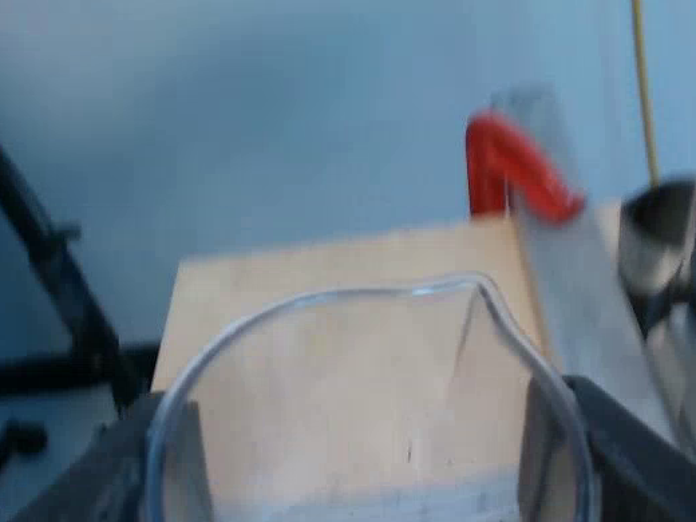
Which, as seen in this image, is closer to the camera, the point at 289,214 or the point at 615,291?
the point at 615,291

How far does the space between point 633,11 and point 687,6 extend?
8.4cm

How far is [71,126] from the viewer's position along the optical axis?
1201 millimetres

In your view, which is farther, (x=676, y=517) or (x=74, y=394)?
(x=74, y=394)

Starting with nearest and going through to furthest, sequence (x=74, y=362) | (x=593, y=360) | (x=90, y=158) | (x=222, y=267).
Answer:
(x=593, y=360), (x=222, y=267), (x=90, y=158), (x=74, y=362)

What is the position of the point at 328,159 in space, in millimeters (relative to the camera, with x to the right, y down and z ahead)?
(-30, -155, 1239)

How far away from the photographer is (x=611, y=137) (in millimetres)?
1210

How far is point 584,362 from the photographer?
0.478 meters

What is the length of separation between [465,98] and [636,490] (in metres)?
1.122

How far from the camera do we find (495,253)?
62.8cm

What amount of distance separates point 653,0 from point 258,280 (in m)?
0.684

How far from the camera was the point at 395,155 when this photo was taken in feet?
4.042

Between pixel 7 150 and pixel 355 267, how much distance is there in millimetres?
794

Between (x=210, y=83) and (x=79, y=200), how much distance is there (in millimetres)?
310

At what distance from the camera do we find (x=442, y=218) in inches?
51.79

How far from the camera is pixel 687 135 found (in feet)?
3.834

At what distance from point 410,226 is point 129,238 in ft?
1.530

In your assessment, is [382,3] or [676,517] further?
[382,3]

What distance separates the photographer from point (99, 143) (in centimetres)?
122.1

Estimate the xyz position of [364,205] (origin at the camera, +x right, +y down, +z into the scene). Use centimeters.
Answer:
(2.7, -8.9, 129.4)

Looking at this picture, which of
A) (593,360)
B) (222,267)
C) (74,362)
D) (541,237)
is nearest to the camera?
(593,360)

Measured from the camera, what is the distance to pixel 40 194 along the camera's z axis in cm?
127.9

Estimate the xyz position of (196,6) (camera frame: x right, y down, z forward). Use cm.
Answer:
(-20.1, -33.7, 107.8)
